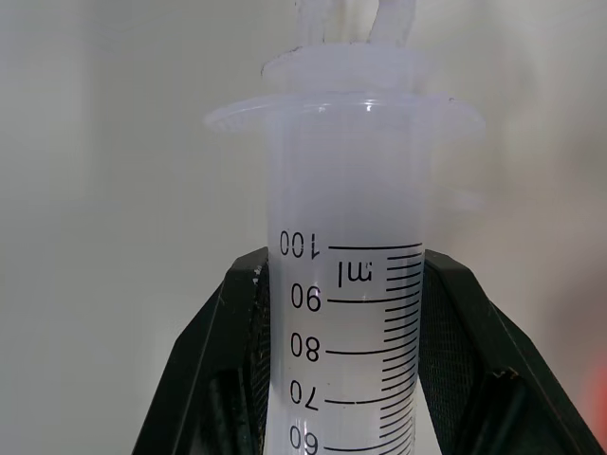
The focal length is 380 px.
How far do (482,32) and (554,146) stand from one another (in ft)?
0.126

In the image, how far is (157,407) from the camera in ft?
0.189

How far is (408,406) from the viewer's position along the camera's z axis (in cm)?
8.5

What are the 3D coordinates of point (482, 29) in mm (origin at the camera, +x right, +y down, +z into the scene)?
(51, -56, 104)

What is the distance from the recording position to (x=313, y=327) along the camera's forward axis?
0.078 meters

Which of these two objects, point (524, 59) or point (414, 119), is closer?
point (414, 119)

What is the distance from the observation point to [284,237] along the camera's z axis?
0.260 ft

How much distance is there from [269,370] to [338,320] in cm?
2.2

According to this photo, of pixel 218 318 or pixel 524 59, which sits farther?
pixel 524 59

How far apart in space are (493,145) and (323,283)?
0.219ft

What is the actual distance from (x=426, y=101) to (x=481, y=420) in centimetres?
6.1

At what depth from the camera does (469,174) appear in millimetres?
102

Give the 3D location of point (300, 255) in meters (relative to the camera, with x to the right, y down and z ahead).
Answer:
(-0.001, 0.006, 0.077)

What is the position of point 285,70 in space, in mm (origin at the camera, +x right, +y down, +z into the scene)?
(-4, -33, 78)

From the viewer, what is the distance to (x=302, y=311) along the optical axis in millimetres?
79

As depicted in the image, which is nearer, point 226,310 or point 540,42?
point 226,310

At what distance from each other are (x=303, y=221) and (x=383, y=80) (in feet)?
0.109

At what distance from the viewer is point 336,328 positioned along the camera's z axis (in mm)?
77

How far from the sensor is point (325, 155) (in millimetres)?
74

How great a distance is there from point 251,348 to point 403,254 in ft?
0.117

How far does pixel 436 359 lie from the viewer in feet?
0.254
